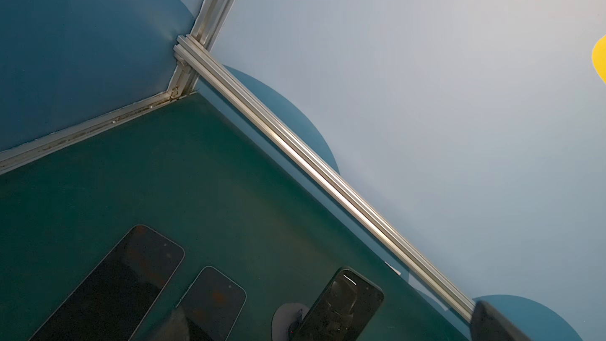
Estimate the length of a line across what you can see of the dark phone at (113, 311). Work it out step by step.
Actual size ≈ 7.2 cm
Endpoints: (82, 282), (134, 331)
Apparent size = √((134 - 82)² + (331 - 282)²) = 71 px
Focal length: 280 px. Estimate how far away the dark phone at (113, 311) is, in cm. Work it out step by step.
Distance = focal length × actual size / apparent size = 280 × 7.2 / 71 = 28.4 cm
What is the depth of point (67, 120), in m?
0.38
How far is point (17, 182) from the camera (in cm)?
30.8
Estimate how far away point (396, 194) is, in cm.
57.6
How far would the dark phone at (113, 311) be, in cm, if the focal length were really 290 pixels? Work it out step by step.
Distance = focal length × actual size / apparent size = 290 × 7.2 / 71 = 29.4 cm
